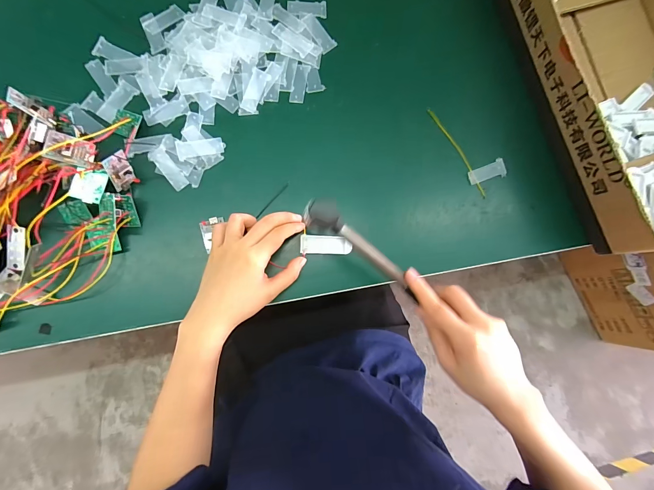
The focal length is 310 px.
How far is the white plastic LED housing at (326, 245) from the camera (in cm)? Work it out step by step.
Endpoints: (300, 245), (351, 245)
Physical size ≈ 5.8 cm
Size in pixels = 351 - 300 = 51 px
Distance = focal length × physical size / size in pixels = 310 × 5.8 / 51 = 35.3 cm
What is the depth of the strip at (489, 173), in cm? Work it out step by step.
Endpoints: (467, 177), (505, 166)
Physical size ≈ 4.8 cm
Size in pixels = √((505 - 467)² + (177 - 166)²) = 40 px
Distance = focal length × physical size / size in pixels = 310 × 4.8 / 40 = 37.2 cm
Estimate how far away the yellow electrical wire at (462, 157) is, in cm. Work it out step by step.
Endpoints: (429, 109), (485, 197)
Physical size ≈ 12.7 cm
Size in pixels = √((485 - 429)² + (197 - 109)²) = 104 px
Distance = focal length × physical size / size in pixels = 310 × 12.7 / 104 = 37.9 cm
